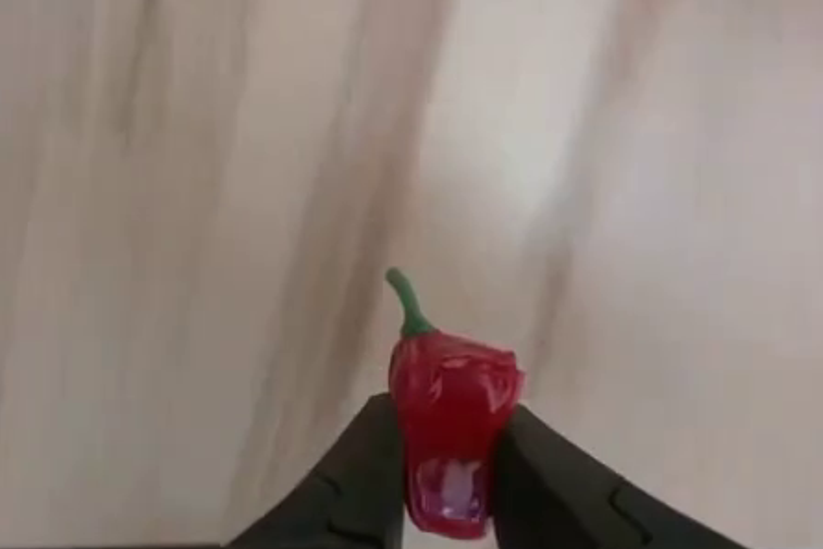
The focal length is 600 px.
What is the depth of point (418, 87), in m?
0.148
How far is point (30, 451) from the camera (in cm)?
16.6
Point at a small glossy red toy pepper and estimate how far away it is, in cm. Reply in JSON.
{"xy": [452, 426], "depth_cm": 9.3}
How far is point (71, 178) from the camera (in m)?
0.151
